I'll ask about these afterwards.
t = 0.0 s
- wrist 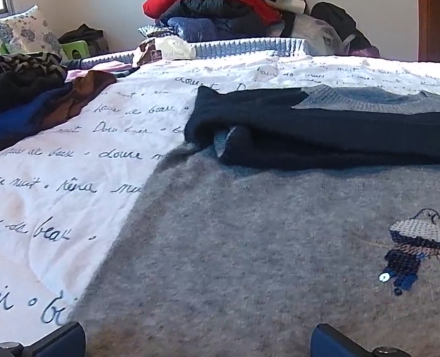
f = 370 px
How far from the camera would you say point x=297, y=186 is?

0.26m

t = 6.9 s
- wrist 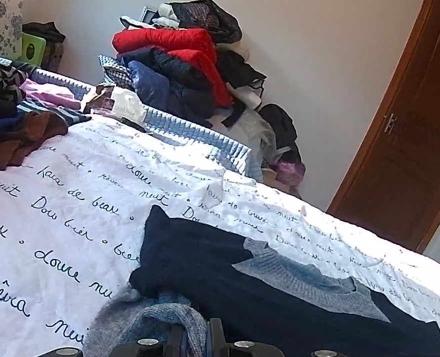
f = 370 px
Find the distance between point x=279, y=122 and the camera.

2.40m

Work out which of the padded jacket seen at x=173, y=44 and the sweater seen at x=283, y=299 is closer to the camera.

The sweater

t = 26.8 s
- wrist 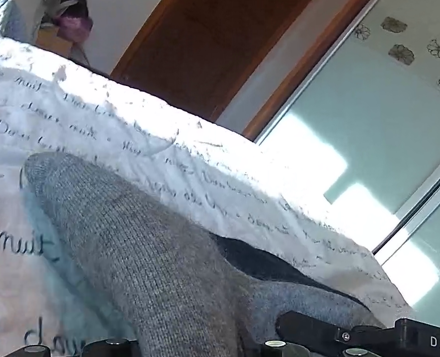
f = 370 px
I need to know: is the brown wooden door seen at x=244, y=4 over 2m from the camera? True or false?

True

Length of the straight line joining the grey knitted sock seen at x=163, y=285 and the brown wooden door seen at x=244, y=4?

2.66m

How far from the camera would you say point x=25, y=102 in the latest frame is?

0.36m

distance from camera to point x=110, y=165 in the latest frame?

0.36m

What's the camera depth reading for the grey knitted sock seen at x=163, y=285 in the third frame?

0.15m

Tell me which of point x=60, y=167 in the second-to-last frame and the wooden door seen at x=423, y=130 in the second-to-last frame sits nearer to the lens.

Point x=60, y=167 in the second-to-last frame

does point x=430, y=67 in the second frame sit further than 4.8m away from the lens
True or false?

False

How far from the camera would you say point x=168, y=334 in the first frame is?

0.15m

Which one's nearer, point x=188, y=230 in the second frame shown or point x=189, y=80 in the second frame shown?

Point x=188, y=230 in the second frame shown

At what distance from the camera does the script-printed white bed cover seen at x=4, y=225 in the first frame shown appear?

0.26m

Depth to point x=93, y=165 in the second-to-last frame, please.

0.52m

